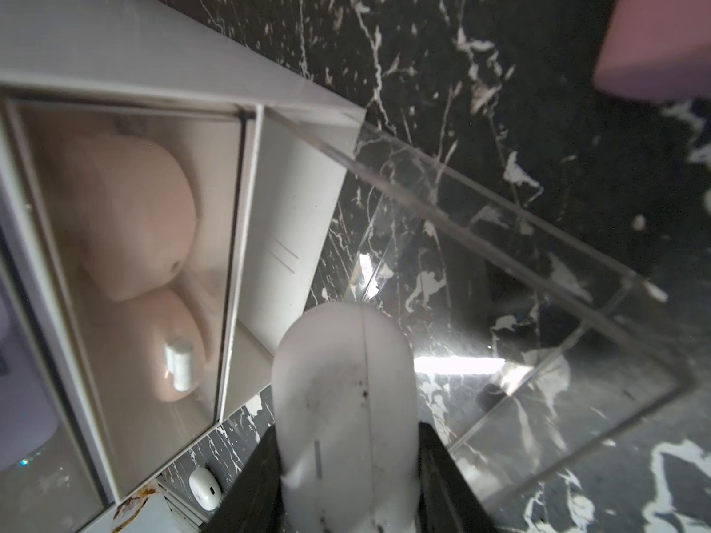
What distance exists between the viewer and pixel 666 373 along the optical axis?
0.086 m

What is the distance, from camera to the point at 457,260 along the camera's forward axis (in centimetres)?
11.0

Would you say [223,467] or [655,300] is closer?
[655,300]

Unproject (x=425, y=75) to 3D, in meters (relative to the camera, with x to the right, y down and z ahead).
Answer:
(0.022, -0.058, 0.098)

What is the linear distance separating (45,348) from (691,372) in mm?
165

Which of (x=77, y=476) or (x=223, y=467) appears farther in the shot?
(x=223, y=467)

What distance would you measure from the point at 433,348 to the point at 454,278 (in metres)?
0.031

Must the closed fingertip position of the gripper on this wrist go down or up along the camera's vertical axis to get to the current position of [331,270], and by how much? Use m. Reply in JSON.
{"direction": "up", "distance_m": 0.050}

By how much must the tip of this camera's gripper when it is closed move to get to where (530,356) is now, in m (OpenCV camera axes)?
(0.062, -0.022, 0.010)

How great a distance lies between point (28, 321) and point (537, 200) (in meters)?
0.133

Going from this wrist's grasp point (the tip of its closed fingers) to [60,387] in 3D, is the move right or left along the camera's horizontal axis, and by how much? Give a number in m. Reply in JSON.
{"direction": "left", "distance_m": 0.079}

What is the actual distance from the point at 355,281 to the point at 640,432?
107mm

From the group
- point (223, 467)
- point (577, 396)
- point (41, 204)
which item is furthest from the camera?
point (223, 467)

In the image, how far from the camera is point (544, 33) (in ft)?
0.259

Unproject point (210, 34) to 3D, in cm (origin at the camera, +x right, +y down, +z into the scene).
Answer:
(-6.4, -9.5, 13.0)

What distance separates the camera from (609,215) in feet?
0.270

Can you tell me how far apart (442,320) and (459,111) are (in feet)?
0.230

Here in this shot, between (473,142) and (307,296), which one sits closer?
(473,142)

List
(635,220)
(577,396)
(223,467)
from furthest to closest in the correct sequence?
(223,467), (577,396), (635,220)

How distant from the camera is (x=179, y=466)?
0.439m

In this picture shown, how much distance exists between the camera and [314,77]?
0.397ft

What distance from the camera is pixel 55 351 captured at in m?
0.070

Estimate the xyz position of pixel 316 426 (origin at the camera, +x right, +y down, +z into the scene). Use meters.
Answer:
(-0.010, 0.037, 0.074)

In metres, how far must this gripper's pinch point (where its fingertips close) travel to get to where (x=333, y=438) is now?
0.024

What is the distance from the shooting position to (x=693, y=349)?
0.265 feet

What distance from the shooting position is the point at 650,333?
85mm

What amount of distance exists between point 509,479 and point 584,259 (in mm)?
92
